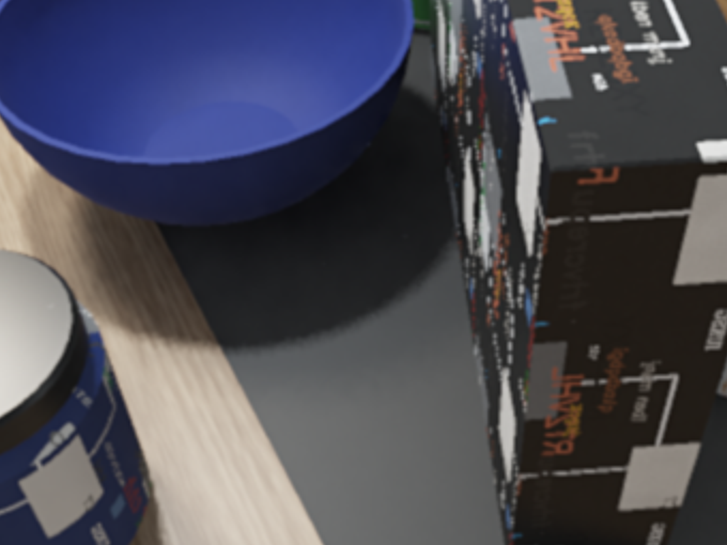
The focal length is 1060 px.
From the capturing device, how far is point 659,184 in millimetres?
241

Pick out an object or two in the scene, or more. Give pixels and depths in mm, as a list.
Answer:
- bowl (199, 65): 565 mm

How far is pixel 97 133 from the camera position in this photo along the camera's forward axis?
52.9 cm

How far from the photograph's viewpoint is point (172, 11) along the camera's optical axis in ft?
1.839

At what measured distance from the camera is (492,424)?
0.389m

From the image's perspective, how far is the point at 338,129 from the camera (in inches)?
17.01

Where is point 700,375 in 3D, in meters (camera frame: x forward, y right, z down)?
(0.293, 0.094, 0.029)

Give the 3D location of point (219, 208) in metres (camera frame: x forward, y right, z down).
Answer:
(0.441, -0.059, -0.026)

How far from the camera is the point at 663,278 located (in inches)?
10.37

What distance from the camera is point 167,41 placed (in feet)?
1.843

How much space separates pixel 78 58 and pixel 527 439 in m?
0.332

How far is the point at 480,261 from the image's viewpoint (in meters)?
0.396
